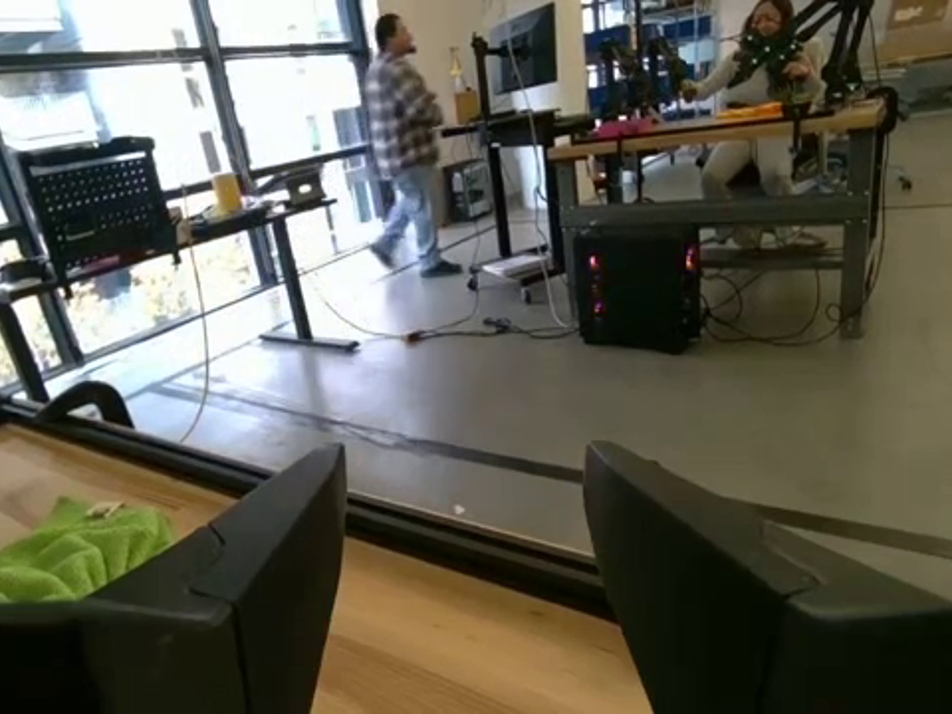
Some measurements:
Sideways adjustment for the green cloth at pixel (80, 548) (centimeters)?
left: 21.1 cm
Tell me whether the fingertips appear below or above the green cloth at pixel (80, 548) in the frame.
above
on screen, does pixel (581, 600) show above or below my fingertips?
below
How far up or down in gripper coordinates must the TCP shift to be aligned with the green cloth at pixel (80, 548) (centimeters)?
down: 18.9 cm
